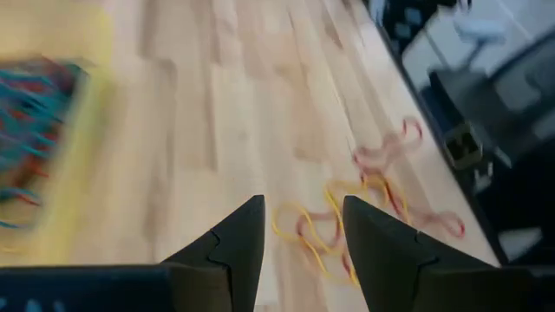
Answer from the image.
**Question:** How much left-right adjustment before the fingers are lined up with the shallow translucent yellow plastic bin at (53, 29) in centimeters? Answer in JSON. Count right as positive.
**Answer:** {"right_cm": -26.9}

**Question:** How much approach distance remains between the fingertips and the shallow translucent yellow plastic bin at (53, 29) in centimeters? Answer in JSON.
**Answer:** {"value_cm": 25.0}

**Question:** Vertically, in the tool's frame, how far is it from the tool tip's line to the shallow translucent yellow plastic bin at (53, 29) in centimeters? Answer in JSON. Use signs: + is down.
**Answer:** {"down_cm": -8.7}

